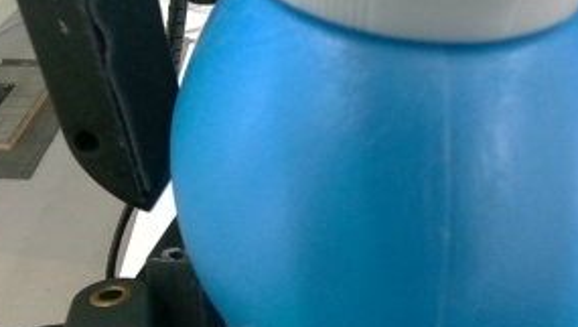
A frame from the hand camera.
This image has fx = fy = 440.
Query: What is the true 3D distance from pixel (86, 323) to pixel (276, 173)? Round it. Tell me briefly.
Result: Straight line: 0.04 m.
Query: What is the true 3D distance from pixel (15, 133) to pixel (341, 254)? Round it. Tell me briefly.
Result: Straight line: 1.60 m.
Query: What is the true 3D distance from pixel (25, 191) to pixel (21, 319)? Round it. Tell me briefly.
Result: Straight line: 0.41 m.
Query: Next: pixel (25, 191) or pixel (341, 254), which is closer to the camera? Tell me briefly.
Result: Pixel (341, 254) sits closer.
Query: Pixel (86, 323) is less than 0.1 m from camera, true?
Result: Yes.
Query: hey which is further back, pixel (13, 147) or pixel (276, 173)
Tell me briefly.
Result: Pixel (13, 147) is farther.
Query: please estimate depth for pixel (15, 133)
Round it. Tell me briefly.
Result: 1.40 m from the camera.
